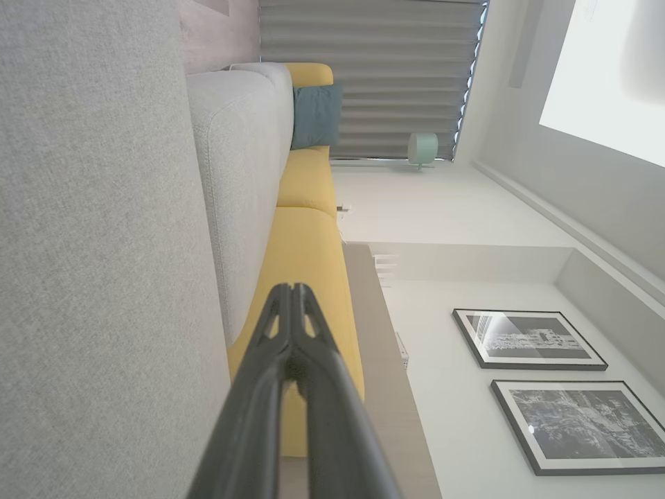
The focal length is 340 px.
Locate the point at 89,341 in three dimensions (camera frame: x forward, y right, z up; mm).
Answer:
(177, -141, -53)

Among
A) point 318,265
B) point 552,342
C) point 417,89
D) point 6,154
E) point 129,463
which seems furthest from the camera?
point 417,89

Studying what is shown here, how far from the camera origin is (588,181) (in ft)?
8.271

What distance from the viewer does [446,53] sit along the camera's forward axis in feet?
11.127

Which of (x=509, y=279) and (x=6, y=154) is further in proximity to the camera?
(x=509, y=279)

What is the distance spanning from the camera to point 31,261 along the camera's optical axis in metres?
0.138

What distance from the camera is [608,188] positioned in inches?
93.06

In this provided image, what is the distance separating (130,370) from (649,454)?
77.65 inches

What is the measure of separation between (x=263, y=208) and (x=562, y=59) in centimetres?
276.4

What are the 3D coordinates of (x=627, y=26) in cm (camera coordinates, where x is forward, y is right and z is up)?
(212.0, 171.9, 130.2)

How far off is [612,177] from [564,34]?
1210mm

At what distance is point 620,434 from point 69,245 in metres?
2.014

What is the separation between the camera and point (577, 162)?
2615 mm

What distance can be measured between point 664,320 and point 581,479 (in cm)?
94.8

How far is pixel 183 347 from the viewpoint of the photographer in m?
0.314

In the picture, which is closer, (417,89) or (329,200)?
(329,200)

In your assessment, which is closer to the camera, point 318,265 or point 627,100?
point 318,265

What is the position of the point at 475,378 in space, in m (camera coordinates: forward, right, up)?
(1.692, 0.687, -0.626)

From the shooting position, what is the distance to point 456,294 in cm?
229.5

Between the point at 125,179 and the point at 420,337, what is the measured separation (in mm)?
1882

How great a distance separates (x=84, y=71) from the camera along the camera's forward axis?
17.5cm

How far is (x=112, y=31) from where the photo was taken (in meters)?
0.203

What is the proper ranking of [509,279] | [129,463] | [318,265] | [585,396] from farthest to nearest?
[509,279] → [585,396] → [318,265] → [129,463]
